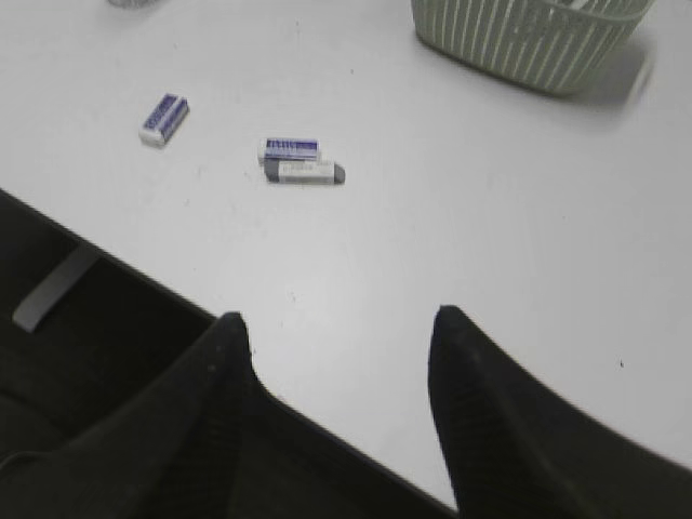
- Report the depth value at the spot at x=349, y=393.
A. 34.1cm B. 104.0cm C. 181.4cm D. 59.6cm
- A.
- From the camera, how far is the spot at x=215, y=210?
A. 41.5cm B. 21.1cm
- A.
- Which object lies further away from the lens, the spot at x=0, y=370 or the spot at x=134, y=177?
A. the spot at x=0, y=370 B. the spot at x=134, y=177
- A.
